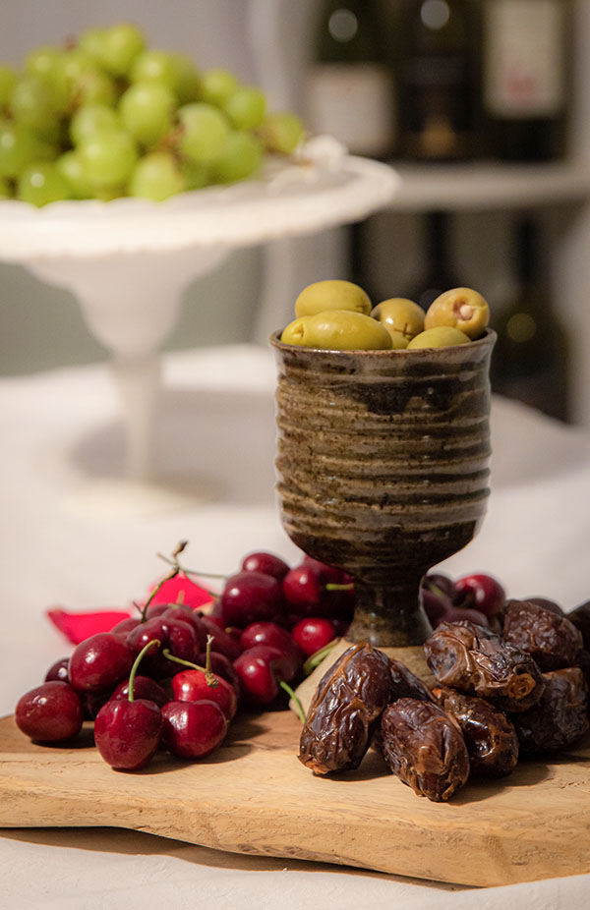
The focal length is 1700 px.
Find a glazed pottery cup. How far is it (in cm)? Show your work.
Pixel: (383, 469)
Edge pixels: (383, 351), (385, 646)
Apparent size = sqrt((385 - 383)**2 + (646 - 351)**2) = 295 px
Real size ~ 9.9 cm
Distance from the camera = focal length * real size / apparent size = 1700 * 9.9 / 295 = 57.1 cm
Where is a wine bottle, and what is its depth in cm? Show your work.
Pixel: (532, 337)
Edge pixels: (522, 219), (540, 410)
Apparent size = sqrt((540 - 522)**2 + (410 - 219)**2) = 192 px
Real size ~ 16.5 cm
Distance from the camera = focal length * real size / apparent size = 1700 * 16.5 / 192 = 146.1 cm
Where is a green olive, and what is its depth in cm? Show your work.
Pixel: (337, 331)
Edge pixels: (283, 329), (390, 336)
Apparent size = sqrt((390 - 283)**2 + (336 - 329)**2) = 107 px
Real size ~ 3.5 cm
Distance from the camera = focal length * real size / apparent size = 1700 * 3.5 / 107 = 55.6 cm
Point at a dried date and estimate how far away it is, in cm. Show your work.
Pixel: (345, 710)
Edge pixels: (317, 773), (374, 648)
Apparent size = sqrt((374 - 317)**2 + (773 - 648)**2) = 137 px
Real size ~ 4.4 cm
Distance from the camera = focal length * real size / apparent size = 1700 * 4.4 / 137 = 54.6 cm
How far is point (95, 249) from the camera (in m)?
0.832
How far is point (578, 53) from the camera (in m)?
1.341
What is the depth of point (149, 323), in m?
0.942
